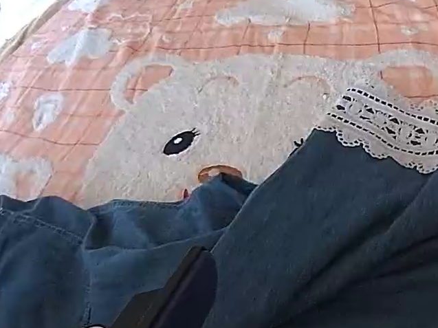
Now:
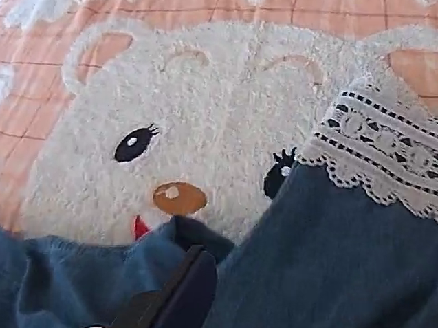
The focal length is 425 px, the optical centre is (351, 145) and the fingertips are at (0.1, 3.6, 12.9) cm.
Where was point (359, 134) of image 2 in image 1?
[359, 114]
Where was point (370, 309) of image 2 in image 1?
[367, 212]
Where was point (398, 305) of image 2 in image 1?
[388, 210]
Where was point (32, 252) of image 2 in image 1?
[96, 214]
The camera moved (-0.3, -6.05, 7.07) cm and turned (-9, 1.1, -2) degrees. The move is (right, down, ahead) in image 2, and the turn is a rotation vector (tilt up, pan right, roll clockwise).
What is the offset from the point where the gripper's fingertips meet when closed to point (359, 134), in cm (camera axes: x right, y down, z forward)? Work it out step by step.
Match in image 1: (359, 114)
Lens distortion: small
With the camera's turn undone = (359, 114) rotated by (9, -1.1, 2) degrees = (353, 46)
Disparity in y = 46 - 134 = -88 px
Pixels from centre = 46 - 145 = -99 px
Depth = (focal length × move down - pixels from centre × move ahead) / disparity = (425 × (-6.05) - (-99) × 7.07) / (-88) = (-2571.25 - (-699.93)) / (-88) = -1871.32 / (-88) = 21.3 cm
Right of the camera = (x - centre x) × depth / focal length = (359 - 351) × 21.3 / 425 = 0.4 cm
Down from the camera = (y - centre y) × depth / focal length = (134 - 145) × 21.3 / 425 = -0.6 cm
From the fingertips = (right, down, depth) - fingertips = (0.4, -0.6, 21.3) - (0.1, 3.6, 12.9) = (0.3, -4.2, 8.4) cm
If I closed now, would that point be between the fingertips? no
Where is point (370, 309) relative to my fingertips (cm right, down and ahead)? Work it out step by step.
Match in image 1: (367, 212)
Lens distortion: noticeable, but triangulation still works here
With the camera's turn undone = (367, 212) rotated by (9, -1.1, 2) degrees = (358, 145)
Disparity in y = 145 - 309 = -164 px
Pixels from centre = 145 - 145 = 0 px
Depth = (focal length × move down - pixels from centre × move ahead) / disparity = (425 × (-6.05) - 0 × 7.07) / (-164) = (-2571.25 - 0) / (-164) = -2571.25 / (-164) = 15.7 cm
Right of the camera ≈ 0.8 cm
Down from the camera ≈ 6.4 cm
From the fingertips = (right, down, depth) - fingertips = (0.8, 6.4, 15.7) - (0.1, 3.6, 12.9) = (0.7, 2.8, 2.8) cm
If I closed now, would that point be between the fingertips? no
